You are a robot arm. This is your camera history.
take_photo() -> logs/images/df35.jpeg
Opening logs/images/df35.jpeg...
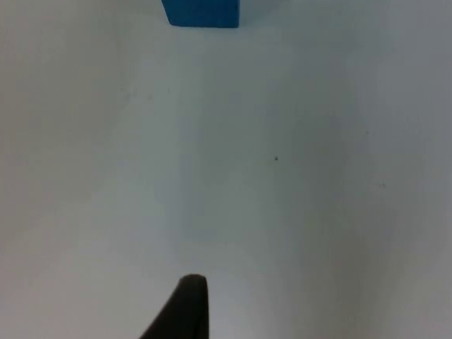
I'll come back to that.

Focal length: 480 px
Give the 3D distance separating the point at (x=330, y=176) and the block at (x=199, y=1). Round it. about 14 centimeters
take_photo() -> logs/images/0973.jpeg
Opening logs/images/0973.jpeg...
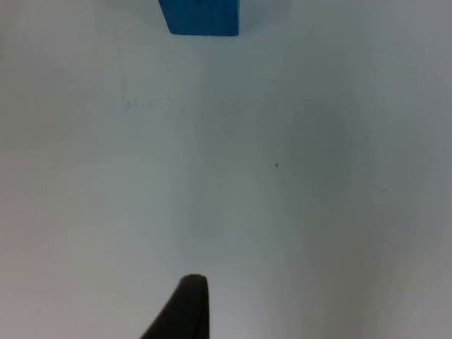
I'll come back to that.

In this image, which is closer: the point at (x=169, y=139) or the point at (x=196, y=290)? the point at (x=196, y=290)
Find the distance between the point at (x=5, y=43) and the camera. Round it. about 36 centimeters
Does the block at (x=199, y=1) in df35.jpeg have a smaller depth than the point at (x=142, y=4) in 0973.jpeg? yes
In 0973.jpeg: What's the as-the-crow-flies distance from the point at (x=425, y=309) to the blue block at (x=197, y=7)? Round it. about 24 centimeters
